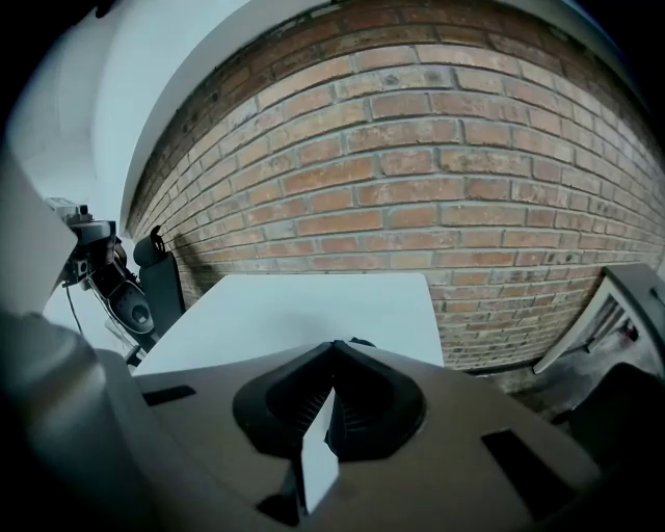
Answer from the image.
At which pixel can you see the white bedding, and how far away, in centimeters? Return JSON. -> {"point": null, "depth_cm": null}
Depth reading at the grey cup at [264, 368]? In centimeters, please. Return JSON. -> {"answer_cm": null}
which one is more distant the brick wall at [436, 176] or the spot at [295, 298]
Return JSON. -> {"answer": "spot at [295, 298]"}
